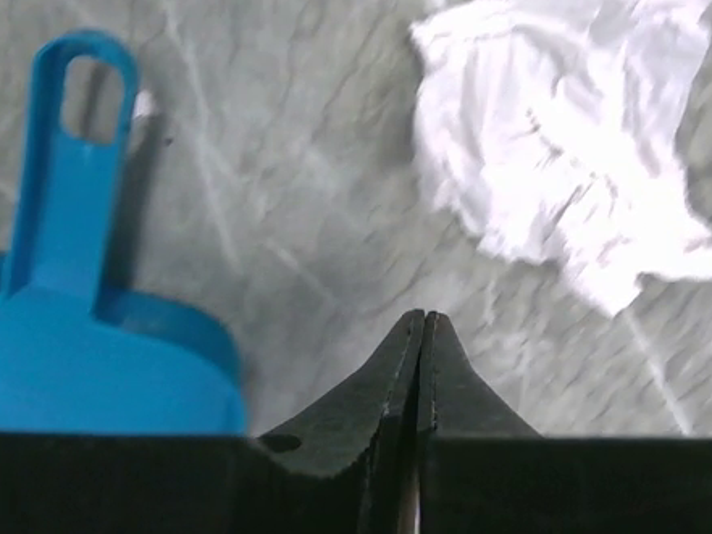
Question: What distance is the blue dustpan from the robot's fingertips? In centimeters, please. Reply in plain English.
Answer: About 13.1 cm straight-line.

